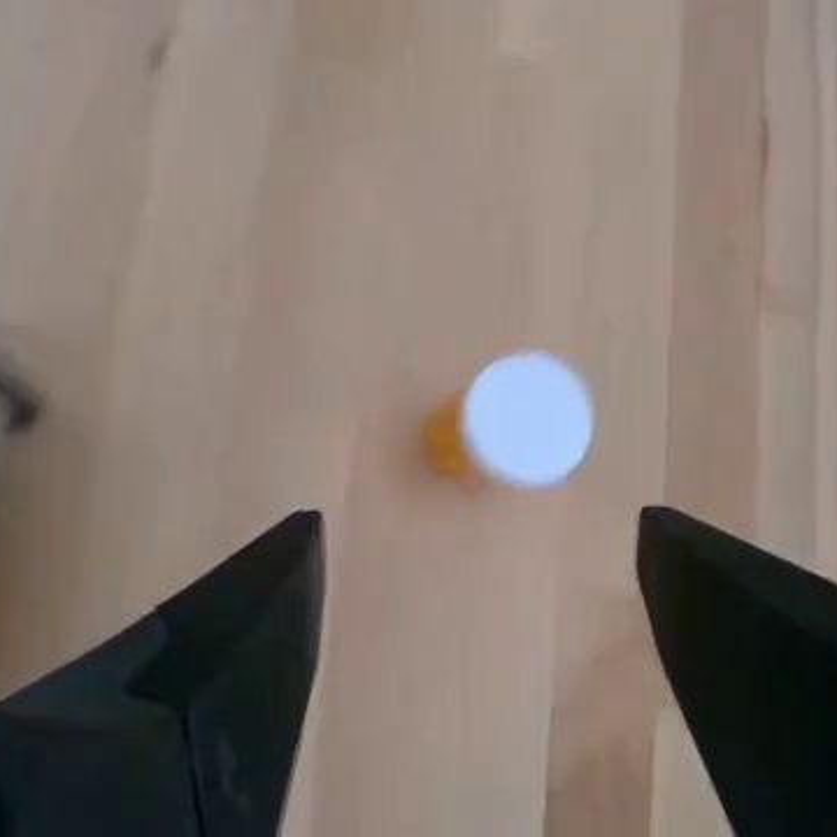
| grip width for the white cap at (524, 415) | 46mm |
